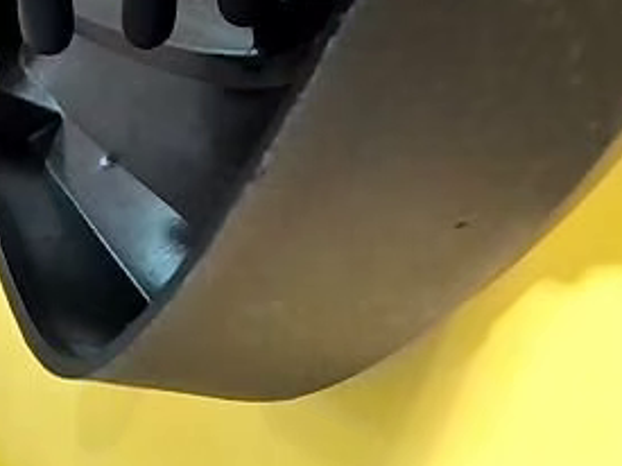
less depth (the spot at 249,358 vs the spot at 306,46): The spot at 249,358.
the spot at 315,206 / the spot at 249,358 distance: 3.4cm.
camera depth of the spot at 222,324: 11.0cm.
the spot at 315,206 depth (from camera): 9.8cm.
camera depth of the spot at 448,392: 15.3cm.
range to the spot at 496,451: 14.5cm.
